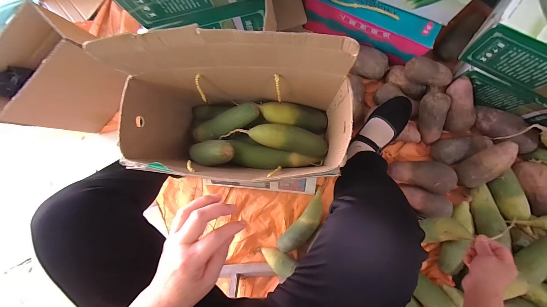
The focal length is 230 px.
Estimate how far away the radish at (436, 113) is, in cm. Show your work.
Endpoints: (440, 91), (423, 142)
True size ≈ 14.4 cm
Size in the image = √((440 - 423)² + (142 - 91)²) = 54 px
Distance from the camera = focal length × true size / size in the image = 230 × 14.4 / 54 = 61.3 cm
